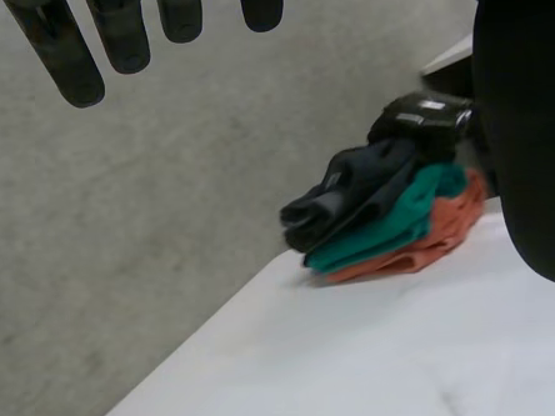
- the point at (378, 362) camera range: 48 centimeters
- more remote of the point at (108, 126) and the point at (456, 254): The point at (108, 126)
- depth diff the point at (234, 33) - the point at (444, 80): -78 centimeters
